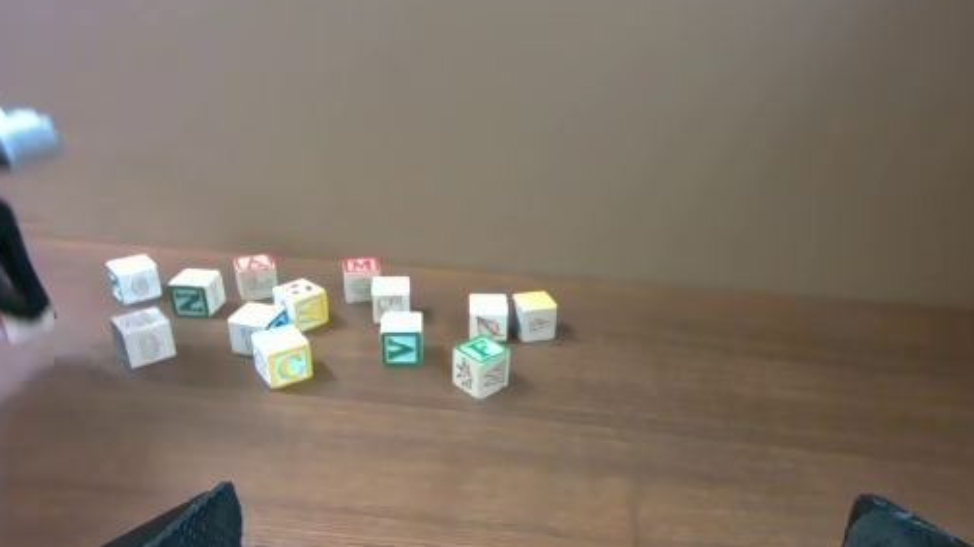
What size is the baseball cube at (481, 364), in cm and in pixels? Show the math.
Real size ~ 4.2 cm
Endpoints: (481, 337), (481, 397)
Size in the image = 397 - 337 = 60 px
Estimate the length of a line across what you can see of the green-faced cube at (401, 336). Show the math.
Real size ~ 3.9 cm
Endpoints: (401, 312), (401, 364)
Size in the image = 364 - 312 = 52 px
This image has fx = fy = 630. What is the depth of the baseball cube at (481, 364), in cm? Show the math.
Depth = focal length * real size / size in the image = 630 * 4.2 / 60 = 44.1 cm
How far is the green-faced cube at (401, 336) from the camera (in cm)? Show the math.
Depth = focal length * real size / size in the image = 630 * 3.9 / 52 = 47.2 cm
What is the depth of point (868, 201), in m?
0.605
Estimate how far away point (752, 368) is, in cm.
50.6
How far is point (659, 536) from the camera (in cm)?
33.7
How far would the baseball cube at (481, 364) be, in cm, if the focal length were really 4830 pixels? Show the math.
Depth = focal length * real size / size in the image = 4830 * 4.2 / 60 = 338.1 cm
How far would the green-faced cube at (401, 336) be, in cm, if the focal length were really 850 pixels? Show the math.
Depth = focal length * real size / size in the image = 850 * 3.9 / 52 = 63.8 cm
